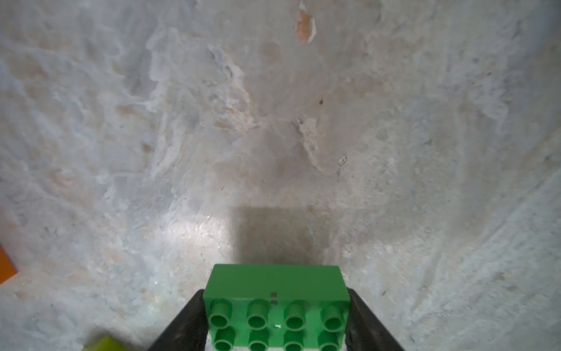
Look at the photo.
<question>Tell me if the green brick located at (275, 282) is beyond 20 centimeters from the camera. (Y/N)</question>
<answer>N</answer>
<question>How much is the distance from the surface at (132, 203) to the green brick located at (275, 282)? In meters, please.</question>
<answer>0.09 meters</answer>
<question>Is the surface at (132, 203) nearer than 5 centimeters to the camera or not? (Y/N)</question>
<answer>N</answer>
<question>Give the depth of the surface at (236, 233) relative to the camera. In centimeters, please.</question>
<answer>12 centimeters</answer>
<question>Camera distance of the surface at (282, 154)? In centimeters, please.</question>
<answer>10 centimeters</answer>
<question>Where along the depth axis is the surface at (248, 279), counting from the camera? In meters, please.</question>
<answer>0.09 meters</answer>
